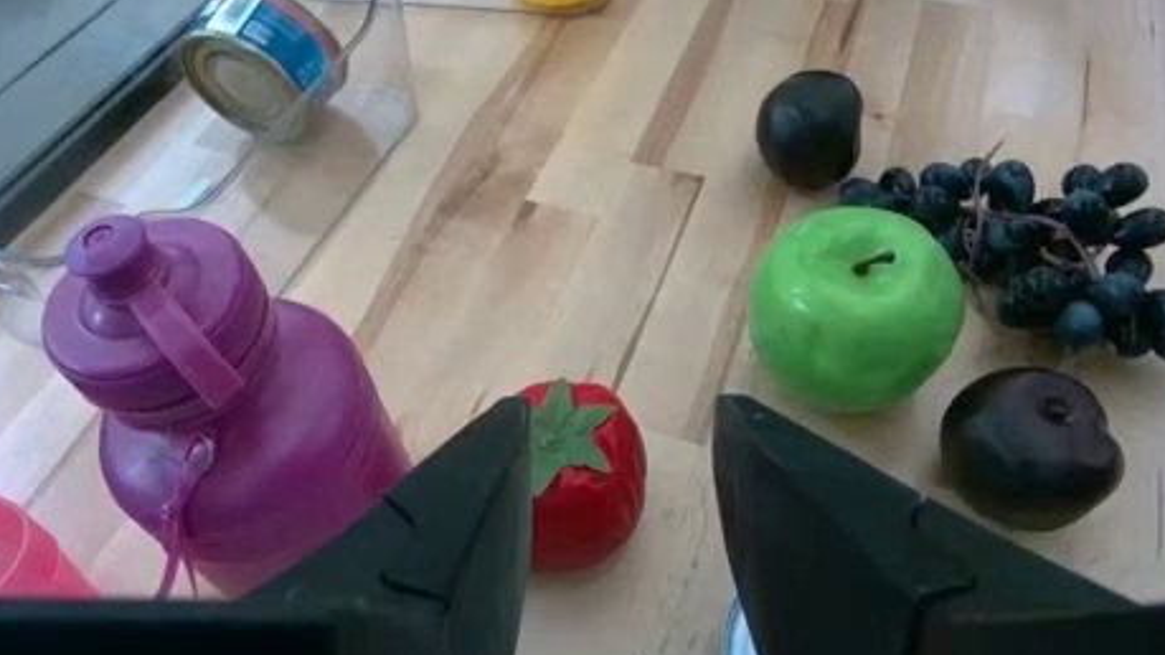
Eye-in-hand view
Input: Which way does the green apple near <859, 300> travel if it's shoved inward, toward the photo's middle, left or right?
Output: left
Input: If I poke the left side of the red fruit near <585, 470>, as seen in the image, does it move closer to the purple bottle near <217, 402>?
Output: no
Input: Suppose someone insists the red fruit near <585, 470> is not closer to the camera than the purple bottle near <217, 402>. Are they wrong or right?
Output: right
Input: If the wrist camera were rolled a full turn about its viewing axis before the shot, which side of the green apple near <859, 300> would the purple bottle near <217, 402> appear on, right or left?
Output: left
